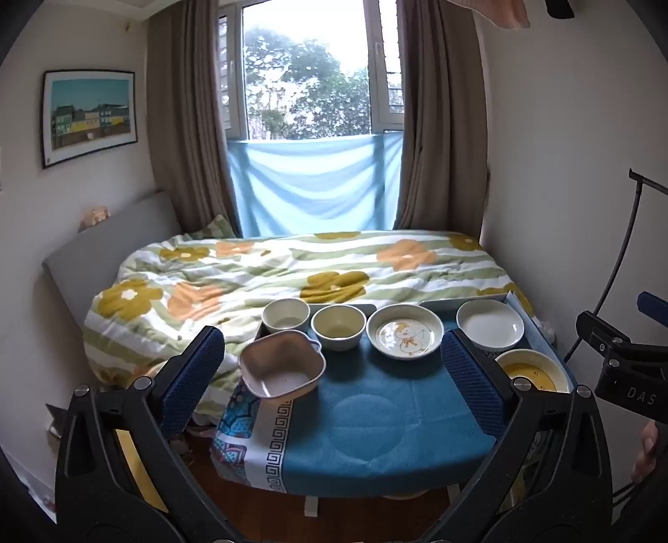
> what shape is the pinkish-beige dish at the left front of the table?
a rectangle with rounded corners
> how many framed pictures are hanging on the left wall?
there is one framed picture.
> What is the distance between the camera and the spot near (405,331)? Answer in feet.
1.9ft
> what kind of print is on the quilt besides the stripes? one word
floral
> the depth at the blue cloth near (375,422)? Answer in feet.
1.2ft
